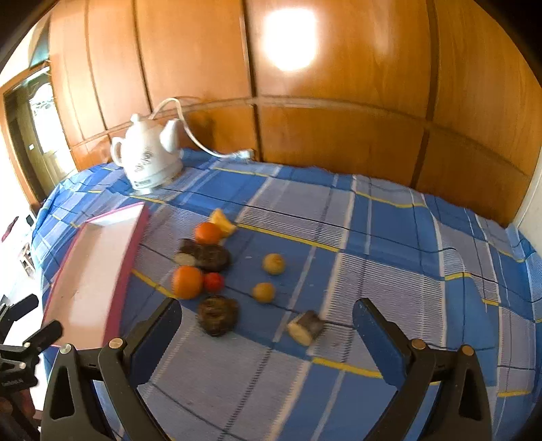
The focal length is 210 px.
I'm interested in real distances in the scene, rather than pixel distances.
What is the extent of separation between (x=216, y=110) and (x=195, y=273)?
1.415 feet

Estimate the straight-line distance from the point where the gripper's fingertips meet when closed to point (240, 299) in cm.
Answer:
12.5

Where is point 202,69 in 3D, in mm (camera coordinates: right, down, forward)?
(-161, -418, 375)

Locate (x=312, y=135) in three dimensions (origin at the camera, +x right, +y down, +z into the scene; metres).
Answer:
(0.102, -0.227, 0.419)

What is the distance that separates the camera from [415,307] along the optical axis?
20.6cm

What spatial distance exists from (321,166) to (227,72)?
0.324m

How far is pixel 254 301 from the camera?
0.241 meters

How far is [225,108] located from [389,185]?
0.430 metres

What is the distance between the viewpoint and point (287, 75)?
1.110ft

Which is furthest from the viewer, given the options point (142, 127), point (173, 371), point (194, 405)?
point (142, 127)

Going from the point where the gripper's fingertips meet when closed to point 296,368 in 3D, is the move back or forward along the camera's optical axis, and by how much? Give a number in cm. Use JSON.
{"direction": "forward", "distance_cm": 5.0}

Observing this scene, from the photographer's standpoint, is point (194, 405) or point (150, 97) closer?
point (194, 405)

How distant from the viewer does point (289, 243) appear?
0.990 feet

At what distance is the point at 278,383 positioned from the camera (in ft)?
0.550

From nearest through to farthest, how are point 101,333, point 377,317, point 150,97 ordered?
point 377,317 < point 101,333 < point 150,97

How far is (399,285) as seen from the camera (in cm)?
23.3

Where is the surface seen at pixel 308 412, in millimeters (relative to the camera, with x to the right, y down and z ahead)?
(40, 165, 142)

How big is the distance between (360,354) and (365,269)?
0.117 metres

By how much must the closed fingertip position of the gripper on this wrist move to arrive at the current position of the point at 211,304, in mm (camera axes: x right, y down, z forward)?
(-61, 36, 84)

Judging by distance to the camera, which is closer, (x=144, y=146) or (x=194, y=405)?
(x=194, y=405)

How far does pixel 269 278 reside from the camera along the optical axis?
264 millimetres

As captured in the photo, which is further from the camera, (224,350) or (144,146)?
(144,146)

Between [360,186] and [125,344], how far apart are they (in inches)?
17.08

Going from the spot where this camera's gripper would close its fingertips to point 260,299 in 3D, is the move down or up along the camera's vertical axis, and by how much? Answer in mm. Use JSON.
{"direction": "down", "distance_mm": 35}

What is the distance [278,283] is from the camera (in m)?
0.256

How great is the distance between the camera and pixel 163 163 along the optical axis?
1.395 ft

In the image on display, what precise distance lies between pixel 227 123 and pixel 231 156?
9.5 centimetres
